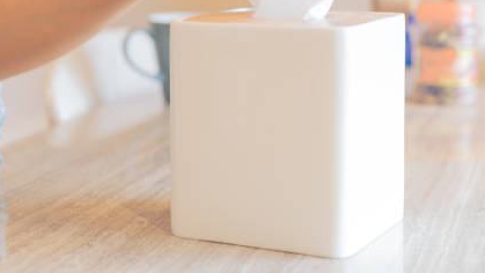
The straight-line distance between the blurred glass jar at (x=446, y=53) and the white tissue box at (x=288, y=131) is 55.8 centimetres.
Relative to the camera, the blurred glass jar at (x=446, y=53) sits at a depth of 123.0 centimetres.
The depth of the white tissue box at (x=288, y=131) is 71.8 centimetres.
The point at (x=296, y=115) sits 71.4 centimetres from the camera.
